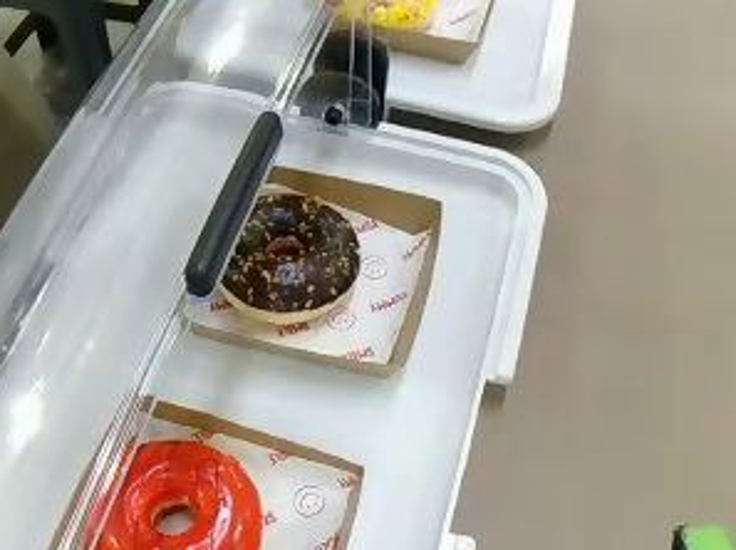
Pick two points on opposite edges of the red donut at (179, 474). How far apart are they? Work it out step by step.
True size ≈ 7.8 cm
Opposite edges: (117, 501), (260, 544)
Apparent size = √((260 - 117)² + (544 - 501)²) = 149 px
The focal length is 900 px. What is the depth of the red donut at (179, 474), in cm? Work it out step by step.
Distance = focal length × true size / apparent size = 900 × 7.8 / 149 = 47.1 cm
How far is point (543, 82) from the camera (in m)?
0.665
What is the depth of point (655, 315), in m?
0.614
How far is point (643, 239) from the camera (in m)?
0.650
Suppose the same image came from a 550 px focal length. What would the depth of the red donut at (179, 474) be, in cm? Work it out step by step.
Distance = focal length × true size / apparent size = 550 × 7.8 / 149 = 28.8 cm
